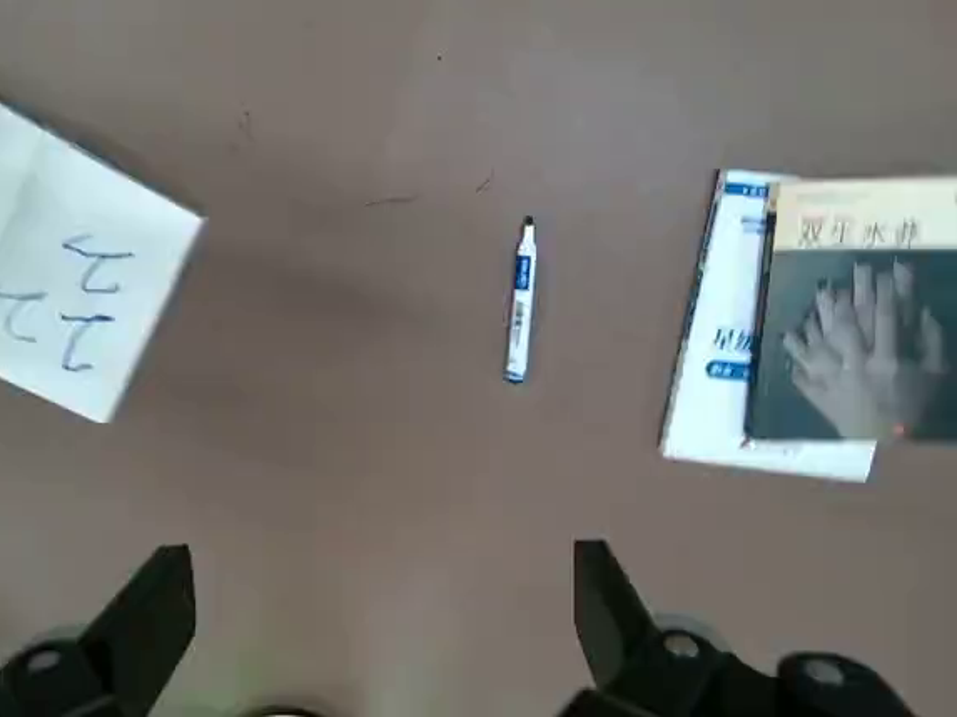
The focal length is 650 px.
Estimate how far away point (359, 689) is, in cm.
63.9
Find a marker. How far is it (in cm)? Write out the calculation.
Location: (520, 321)
Opposite edges: (514, 383), (531, 218)
Apparent span = sqrt((531 - 514)^2 + (383 - 218)^2) = 166 px
Actual span: about 13.5 cm
Depth = focal length * actual span / apparent span = 650 * 13.5 / 166 = 52.9 cm
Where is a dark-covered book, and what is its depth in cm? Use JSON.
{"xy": [867, 335], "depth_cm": 49.3}
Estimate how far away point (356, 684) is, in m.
0.638
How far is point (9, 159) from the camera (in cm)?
51.3
